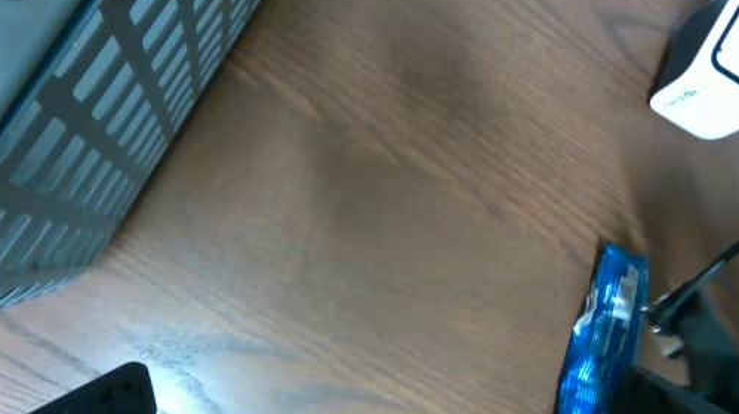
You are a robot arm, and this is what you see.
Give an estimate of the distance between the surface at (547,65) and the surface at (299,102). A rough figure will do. The surface at (299,102) lies at a distance from the surface at (547,65) of about 25 centimeters.
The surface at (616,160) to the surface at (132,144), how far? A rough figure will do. The 3D distance between the surface at (616,160) and the surface at (132,144) comes to 43 centimeters.
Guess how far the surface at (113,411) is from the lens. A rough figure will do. The camera is separated from the surface at (113,411) by 9 centimeters.
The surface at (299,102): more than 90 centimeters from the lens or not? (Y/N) N
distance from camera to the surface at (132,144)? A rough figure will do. From the lens, the surface at (132,144) is about 27 centimeters away.
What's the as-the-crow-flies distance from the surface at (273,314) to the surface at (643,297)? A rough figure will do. Measured point to point, the surface at (273,314) and the surface at (643,297) are 34 centimeters apart.
